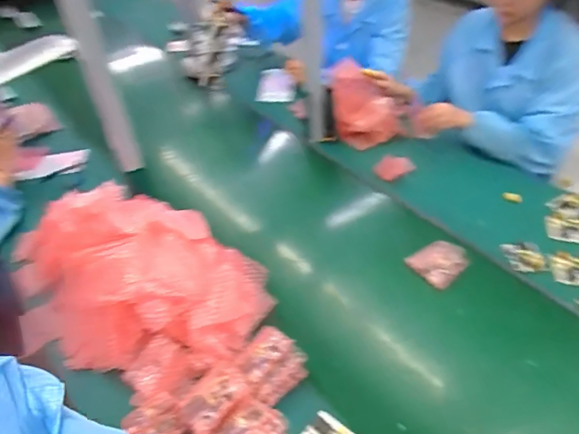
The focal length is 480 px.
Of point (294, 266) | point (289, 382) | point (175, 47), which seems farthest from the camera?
point (175, 47)

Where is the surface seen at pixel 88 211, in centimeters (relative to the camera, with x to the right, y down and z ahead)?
(-42.4, -1.2, 102.4)

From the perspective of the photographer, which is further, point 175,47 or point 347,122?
point 175,47

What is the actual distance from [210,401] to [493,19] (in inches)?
48.10

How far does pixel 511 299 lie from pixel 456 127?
615mm

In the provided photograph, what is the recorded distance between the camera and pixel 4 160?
1401 millimetres

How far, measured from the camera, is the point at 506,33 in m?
1.31

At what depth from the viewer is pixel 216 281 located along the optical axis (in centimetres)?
92.4

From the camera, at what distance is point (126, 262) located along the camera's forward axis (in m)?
0.88

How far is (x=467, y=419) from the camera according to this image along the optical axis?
3.025ft

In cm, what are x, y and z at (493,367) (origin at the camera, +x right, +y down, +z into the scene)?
(39.7, 29.4, 91.4)

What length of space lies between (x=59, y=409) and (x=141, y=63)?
249.4 cm

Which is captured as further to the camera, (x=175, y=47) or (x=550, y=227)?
(x=175, y=47)

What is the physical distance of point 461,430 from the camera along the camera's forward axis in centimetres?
92.3

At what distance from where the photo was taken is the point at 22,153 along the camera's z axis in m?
1.48

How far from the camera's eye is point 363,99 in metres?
1.36

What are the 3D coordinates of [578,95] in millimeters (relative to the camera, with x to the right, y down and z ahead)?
(744, -314, 1220)

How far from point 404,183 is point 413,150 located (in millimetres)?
146

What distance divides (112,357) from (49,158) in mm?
831

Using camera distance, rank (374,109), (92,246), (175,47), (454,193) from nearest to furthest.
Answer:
(92,246)
(454,193)
(374,109)
(175,47)

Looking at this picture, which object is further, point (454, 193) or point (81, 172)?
point (81, 172)

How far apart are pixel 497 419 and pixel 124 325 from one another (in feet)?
2.38

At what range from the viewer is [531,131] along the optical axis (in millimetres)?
1287
